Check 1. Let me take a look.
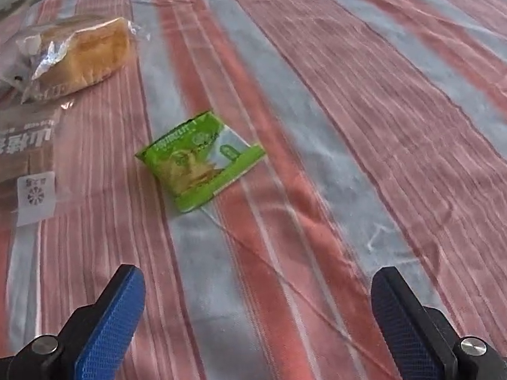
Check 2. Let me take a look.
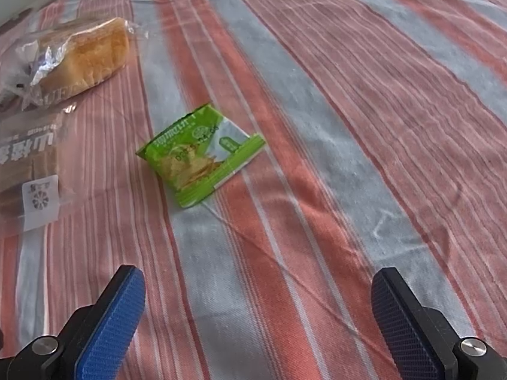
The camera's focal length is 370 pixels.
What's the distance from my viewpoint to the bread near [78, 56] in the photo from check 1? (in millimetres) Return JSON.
{"result_mm": 261}
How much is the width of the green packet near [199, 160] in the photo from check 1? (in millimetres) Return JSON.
{"result_mm": 54}
